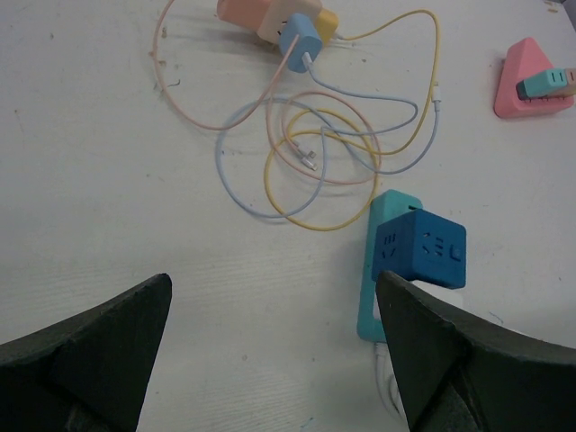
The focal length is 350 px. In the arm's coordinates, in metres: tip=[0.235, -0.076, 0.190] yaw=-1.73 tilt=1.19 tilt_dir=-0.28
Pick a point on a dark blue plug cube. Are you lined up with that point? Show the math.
Dark blue plug cube: pixel (420, 245)
Going straight down, the gripper lands at: (219, 310)
Offset right in the picture ≈ 0.149 m
Offset up in the picture ≈ 0.048 m
Picture right, in the arm's axes = (cos(yaw), sin(yaw)) = (cos(-1.73), sin(-1.73)) = (-0.159, -0.987)
Picture up, in the arm's axes = (-sin(yaw), cos(yaw)) = (0.987, -0.159)
Move = offset right × picture right + offset up × picture up = 0.149 × (-0.159, -0.987) + 0.048 × (0.987, -0.159) = (0.024, -0.155) m
Target = tip + move = (0.235, -0.076) + (0.024, -0.155) = (0.259, -0.231) m
Distance to move = √(0.024² + (-0.155)²) = 0.157 m
Lined up (within 0.02 m)? 0.157 ≥ 0.02, so no
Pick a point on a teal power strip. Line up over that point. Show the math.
Teal power strip: pixel (392, 202)
Going straight down, the gripper lands at: (219, 310)
Offset right in the picture ≈ 0.166 m
Offset up in the picture ≈ 0.110 m
Picture right, in the arm's axes = (cos(yaw), sin(yaw)) = (cos(-1.73), sin(-1.73)) = (-0.159, -0.987)
Picture up, in the arm's axes = (-sin(yaw), cos(yaw)) = (0.987, -0.159)
Move = offset right × picture right + offset up × picture up = 0.166 × (-0.159, -0.987) + 0.110 × (0.987, -0.159) = (0.082, -0.181) m
Target = tip + move = (0.235, -0.076) + (0.082, -0.181) = (0.317, -0.257) m
Distance to move = √(0.082² + (-0.181)²) = 0.199 m
Lined up already (within 0.02 m)? 0.199 ≥ 0.02, so no
